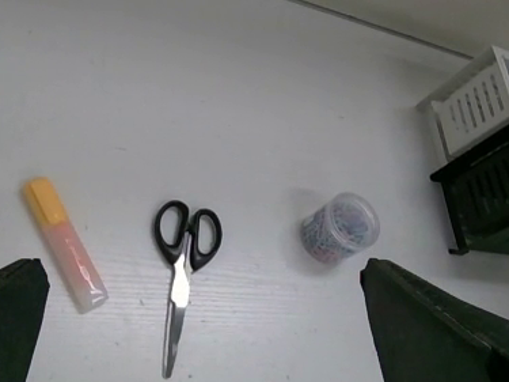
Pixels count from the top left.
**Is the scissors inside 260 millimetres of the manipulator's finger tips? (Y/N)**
N

